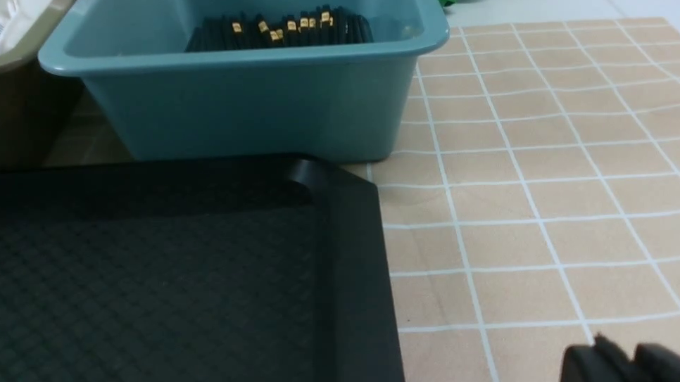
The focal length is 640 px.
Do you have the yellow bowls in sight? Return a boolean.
false
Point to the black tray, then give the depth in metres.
(127, 297), 0.323 m
